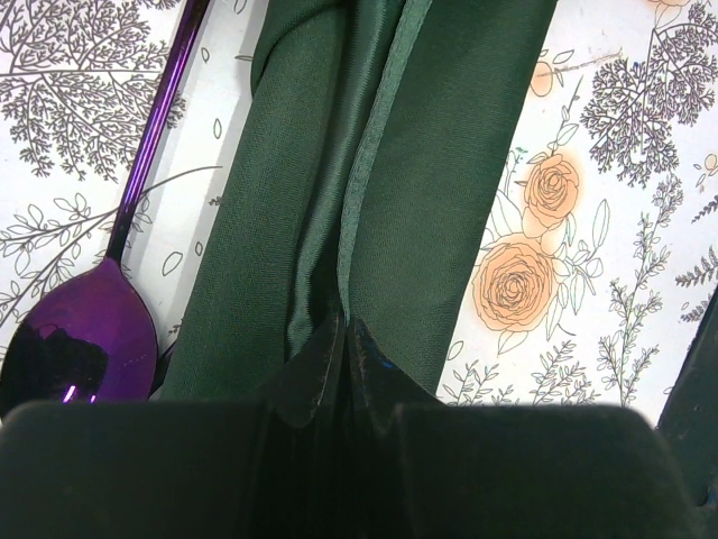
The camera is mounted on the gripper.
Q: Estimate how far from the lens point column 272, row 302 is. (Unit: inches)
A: The camera is separated from point column 272, row 302 by 5.5 in.
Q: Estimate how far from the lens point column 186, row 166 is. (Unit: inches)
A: The camera is separated from point column 186, row 166 by 5.2 in.
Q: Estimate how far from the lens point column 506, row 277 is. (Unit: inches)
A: The camera is separated from point column 506, row 277 by 6.9 in.
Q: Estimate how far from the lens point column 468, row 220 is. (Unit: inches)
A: The camera is separated from point column 468, row 220 by 6.2 in.
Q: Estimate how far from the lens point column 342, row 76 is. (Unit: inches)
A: The camera is separated from point column 342, row 76 by 5.2 in.
